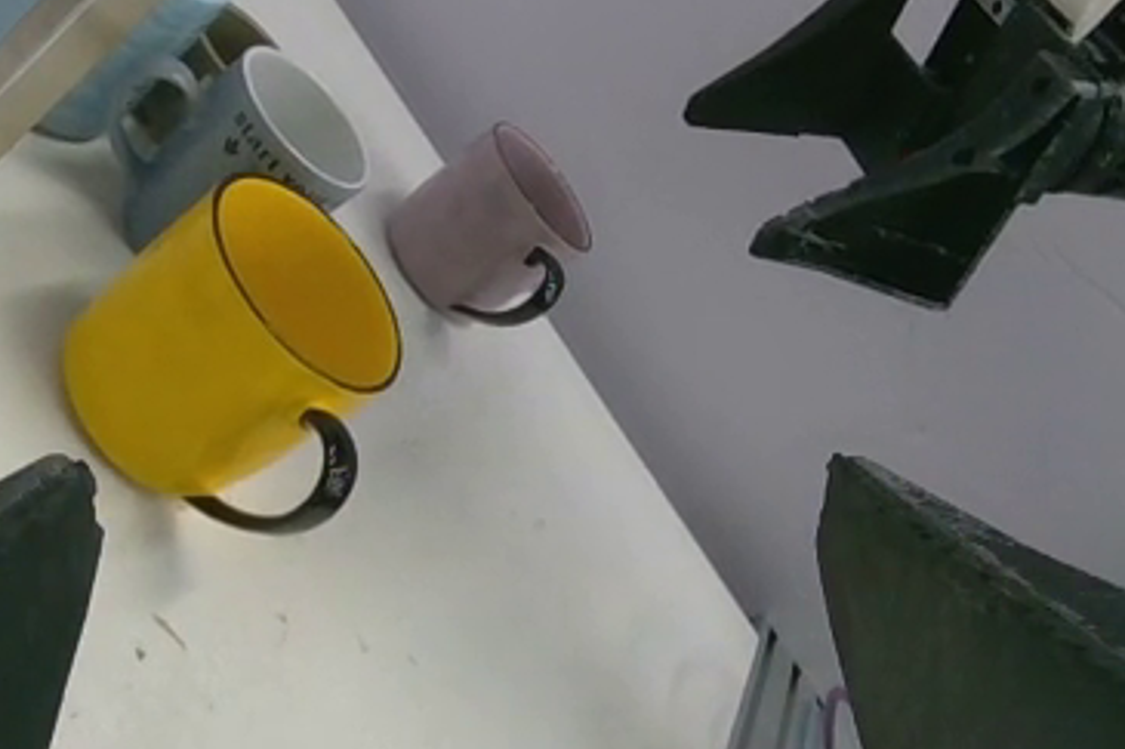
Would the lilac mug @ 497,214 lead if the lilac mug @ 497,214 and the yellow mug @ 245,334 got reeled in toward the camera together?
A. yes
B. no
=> B. no
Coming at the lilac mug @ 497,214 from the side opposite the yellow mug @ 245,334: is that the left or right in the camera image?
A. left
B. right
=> B. right
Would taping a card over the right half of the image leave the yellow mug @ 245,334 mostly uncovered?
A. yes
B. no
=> A. yes
